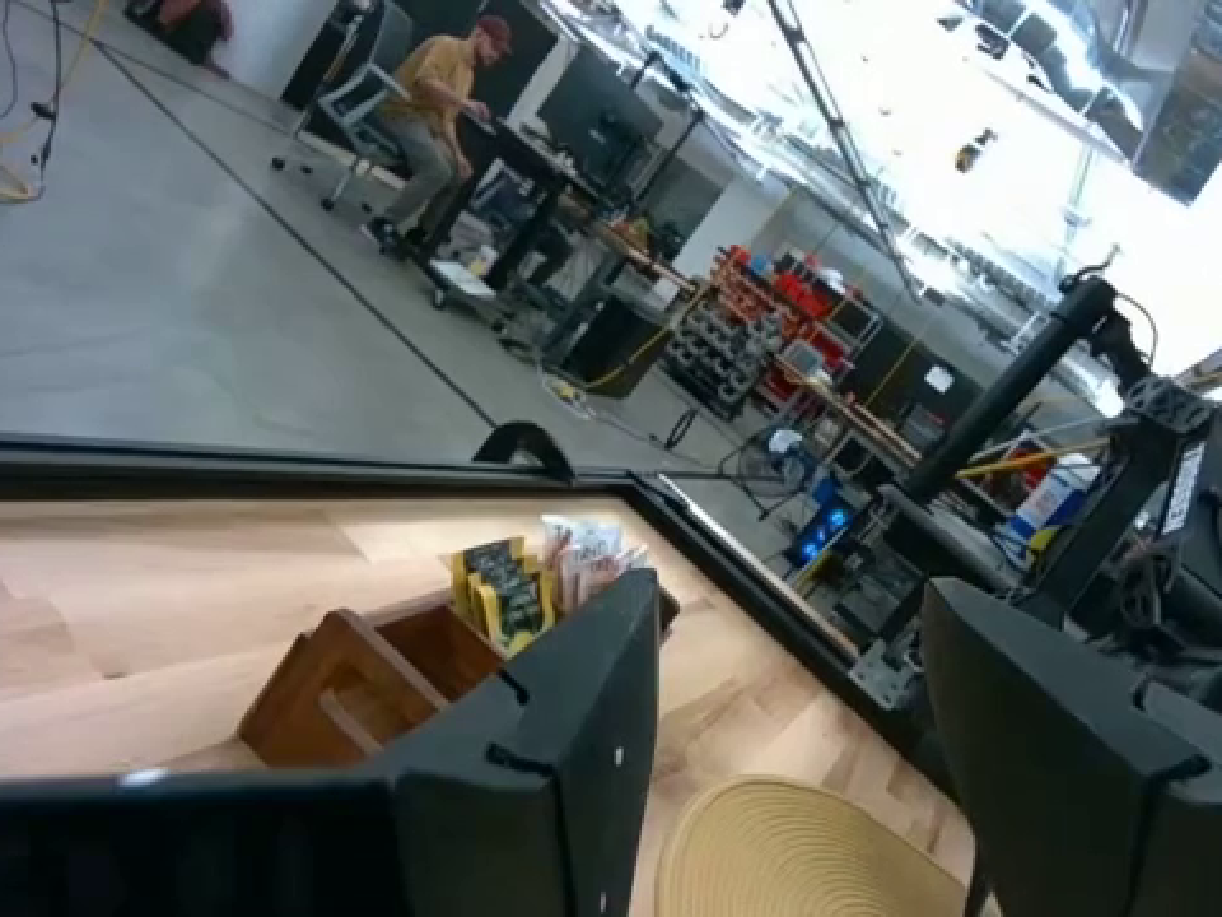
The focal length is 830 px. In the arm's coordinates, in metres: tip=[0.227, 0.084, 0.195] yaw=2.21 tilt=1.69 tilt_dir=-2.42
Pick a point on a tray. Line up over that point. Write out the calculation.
Tray: at (378, 676)
Spot straight below the gripper: below the picture
Error right in the picture ≈ -0.054 m
Error up in the picture ≈ 0.182 m
Picture right, in the arm's axes = (cos(yaw), sin(yaw)) = (cos(2.21), sin(2.21)) = (-0.597, 0.803)
Picture up, in the arm's axes = (-sin(yaw), cos(yaw)) = (-0.803, -0.597)
Move = error right × picture right + error up × picture up = -0.054 × (-0.597, 0.803) + 0.182 × (-0.803, -0.597) = (-0.114, -0.152) m
Target = tip + move = (0.227, 0.084) + (-0.114, -0.152) = (0.113, -0.068) m
Length of the move = √((-0.114)² + (-0.152)²) = 0.190 m
Lined up before the move (within 0.02 m)? 0.190 ≥ 0.02, so no
